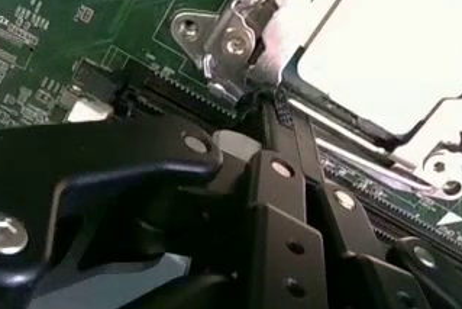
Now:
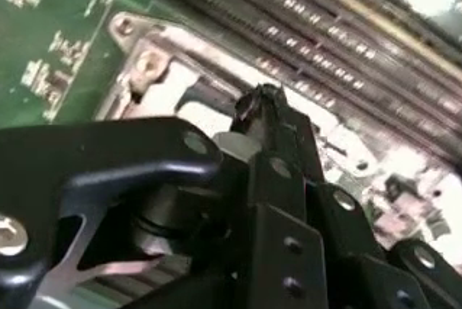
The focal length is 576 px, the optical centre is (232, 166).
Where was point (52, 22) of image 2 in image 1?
out of view
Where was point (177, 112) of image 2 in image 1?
out of view
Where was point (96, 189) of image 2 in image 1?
on the gripper
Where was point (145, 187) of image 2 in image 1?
on the gripper
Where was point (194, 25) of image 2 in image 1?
out of view
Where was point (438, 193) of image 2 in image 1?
out of view
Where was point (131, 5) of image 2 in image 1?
out of view
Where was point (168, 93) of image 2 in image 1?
out of view
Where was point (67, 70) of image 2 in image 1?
out of view
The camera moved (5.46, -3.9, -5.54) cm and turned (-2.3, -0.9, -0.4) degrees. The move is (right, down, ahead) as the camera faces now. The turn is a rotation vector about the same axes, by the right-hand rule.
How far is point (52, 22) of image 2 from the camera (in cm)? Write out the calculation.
In image 1: out of view, so can't triangulate
Estimated depth ≈ 18.4 cm
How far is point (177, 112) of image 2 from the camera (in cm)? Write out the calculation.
In image 1: out of view, so can't triangulate
Estimated depth ≈ 19.1 cm
